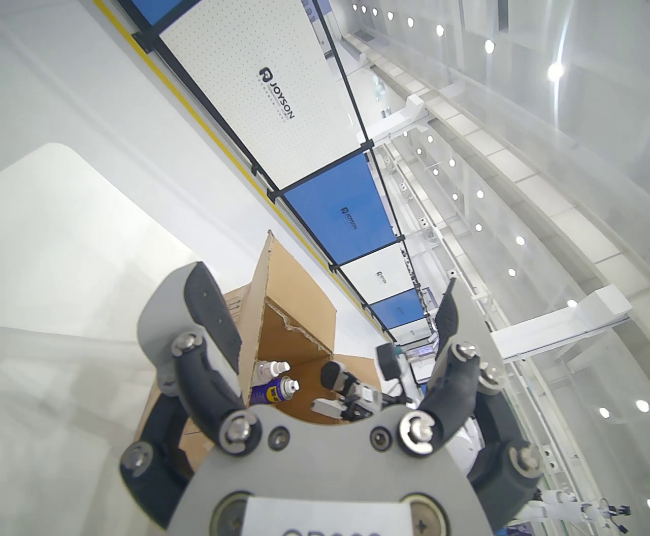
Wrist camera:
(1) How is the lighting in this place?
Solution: Bright, with many ceiling lights
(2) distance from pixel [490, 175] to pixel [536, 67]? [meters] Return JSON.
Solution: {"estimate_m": 2.33}
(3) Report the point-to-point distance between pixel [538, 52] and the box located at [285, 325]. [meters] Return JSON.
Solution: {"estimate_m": 6.44}
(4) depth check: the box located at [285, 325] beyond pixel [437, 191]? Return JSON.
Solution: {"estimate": false}
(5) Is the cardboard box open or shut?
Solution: The cardboard box is open.
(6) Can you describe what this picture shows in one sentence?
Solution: A robot gripper is in front of an open cardboard box with a couple of bottles or cans in it, inside a bright white hall with blue and white partition panels marked JOYSON.
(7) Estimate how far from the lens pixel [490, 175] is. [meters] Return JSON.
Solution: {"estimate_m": 5.85}
